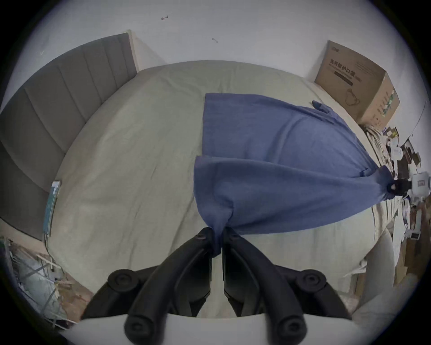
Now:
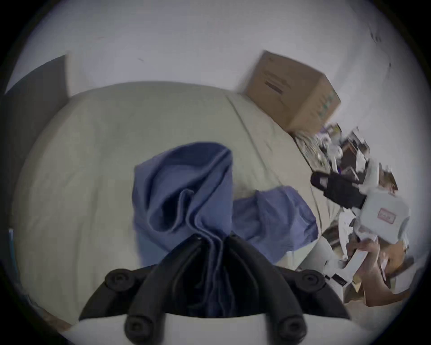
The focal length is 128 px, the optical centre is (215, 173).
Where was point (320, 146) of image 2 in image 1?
[386, 144]
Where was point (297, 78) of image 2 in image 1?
[364, 73]
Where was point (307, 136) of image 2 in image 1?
[376, 131]
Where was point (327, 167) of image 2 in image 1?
[390, 166]
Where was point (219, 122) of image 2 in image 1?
[310, 103]
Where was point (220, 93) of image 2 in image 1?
[296, 78]
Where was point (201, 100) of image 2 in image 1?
[285, 82]
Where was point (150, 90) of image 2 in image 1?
[232, 68]
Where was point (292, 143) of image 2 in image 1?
[364, 135]
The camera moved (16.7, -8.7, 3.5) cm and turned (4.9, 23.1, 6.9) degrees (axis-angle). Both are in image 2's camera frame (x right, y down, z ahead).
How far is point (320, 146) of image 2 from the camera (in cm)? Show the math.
Same point in image 1: (386, 144)
Lens distortion: too large to triangulate
Estimated depth: about 64.3 cm
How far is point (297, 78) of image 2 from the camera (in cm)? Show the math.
Same point in image 1: (364, 73)
Lens distortion: too large to triangulate
Estimated depth: about 56.4 cm
